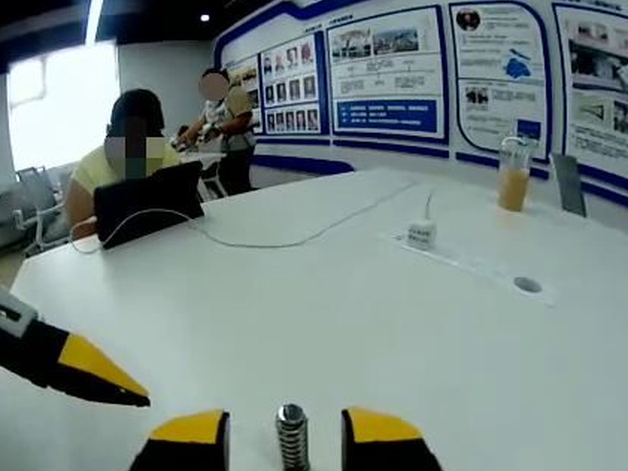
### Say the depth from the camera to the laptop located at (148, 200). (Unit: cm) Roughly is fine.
The depth is 54 centimetres.

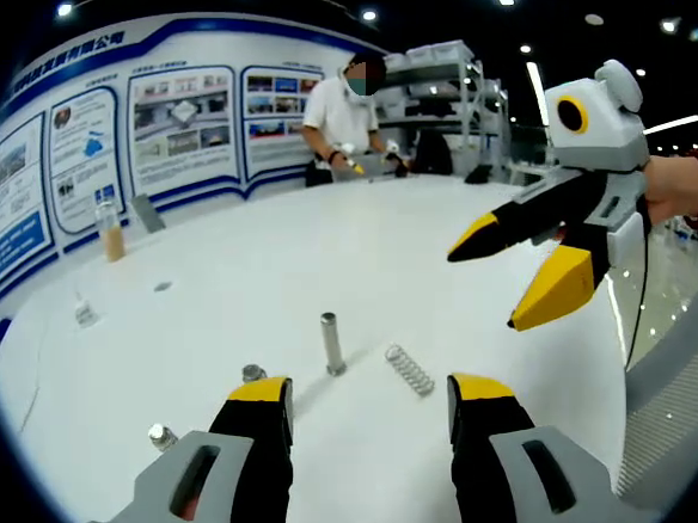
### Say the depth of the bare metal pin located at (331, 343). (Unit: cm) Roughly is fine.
The depth is 19 centimetres.

